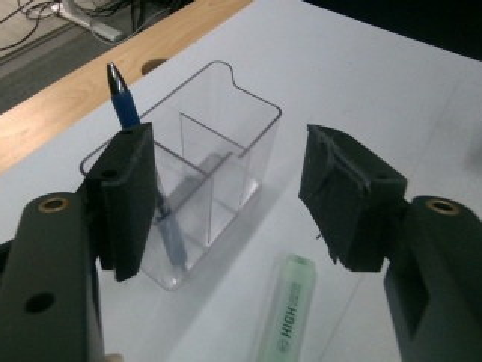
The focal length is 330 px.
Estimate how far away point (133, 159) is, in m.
0.09
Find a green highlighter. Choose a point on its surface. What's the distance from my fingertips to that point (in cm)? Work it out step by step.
Where the fingertips would meet: at (222, 166), depth ~ 10.8 cm
Green highlighter: at (292, 315), depth ~ 21.5 cm
Ahead = object depth - fingertip depth = 21.5 - 10.8 = 10.7 cm
Right of the fingertips ~ 5.1 cm
Down from the fingertips ~ 9.3 cm
Total distance = sqrt(ahead**2 + right**2 + down**2) = sqrt(10.7**2 + 5.1**2 + 9.3**2) = 15.1 cm
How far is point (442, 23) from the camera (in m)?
0.82
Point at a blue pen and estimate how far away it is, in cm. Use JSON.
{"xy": [122, 97], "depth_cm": 17.4}
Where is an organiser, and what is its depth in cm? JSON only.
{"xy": [220, 165], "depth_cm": 17.9}
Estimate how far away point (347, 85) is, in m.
0.38
